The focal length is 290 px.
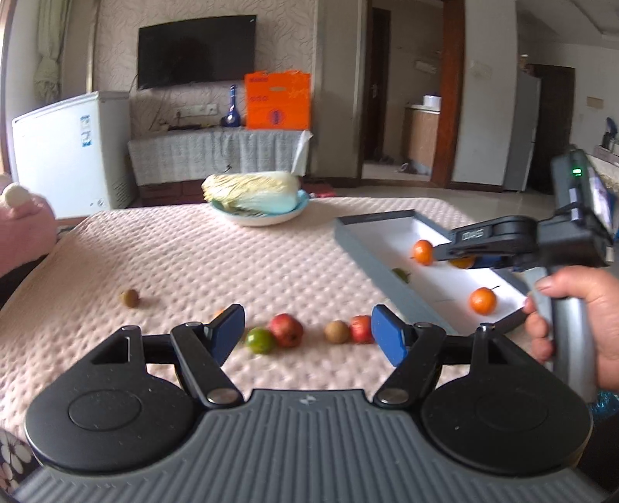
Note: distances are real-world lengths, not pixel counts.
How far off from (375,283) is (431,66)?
3984mm

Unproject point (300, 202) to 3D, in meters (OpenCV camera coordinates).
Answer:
(-0.016, -0.082, 0.593)

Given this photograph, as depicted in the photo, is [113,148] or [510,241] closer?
[510,241]

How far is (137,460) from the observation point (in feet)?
0.12

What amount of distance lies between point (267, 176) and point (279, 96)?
52.85 inches

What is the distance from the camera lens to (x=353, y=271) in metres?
0.42

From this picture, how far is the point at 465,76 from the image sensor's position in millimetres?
2117

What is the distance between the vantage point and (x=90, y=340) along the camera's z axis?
0.25 m

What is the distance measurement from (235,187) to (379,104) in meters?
3.39

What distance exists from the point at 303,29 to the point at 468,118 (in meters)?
1.75

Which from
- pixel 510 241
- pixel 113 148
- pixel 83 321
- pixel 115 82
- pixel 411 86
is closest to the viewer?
pixel 510 241

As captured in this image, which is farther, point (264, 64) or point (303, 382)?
point (264, 64)

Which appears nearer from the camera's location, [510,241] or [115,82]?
[510,241]

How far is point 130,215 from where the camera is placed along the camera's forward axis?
57.6cm

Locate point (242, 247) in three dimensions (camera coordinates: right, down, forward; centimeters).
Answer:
(-10.9, 0.9, 47.0)

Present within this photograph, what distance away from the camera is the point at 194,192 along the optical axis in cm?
184.9

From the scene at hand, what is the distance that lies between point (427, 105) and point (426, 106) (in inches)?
2.89

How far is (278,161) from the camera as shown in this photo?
1.86 m

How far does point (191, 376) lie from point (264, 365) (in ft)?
0.70

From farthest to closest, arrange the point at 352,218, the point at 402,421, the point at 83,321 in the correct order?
the point at 352,218 → the point at 83,321 → the point at 402,421

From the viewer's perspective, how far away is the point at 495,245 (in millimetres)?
209

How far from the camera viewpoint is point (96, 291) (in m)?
0.33

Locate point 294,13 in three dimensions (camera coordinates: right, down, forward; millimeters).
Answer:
(-109, -1785, 1727)
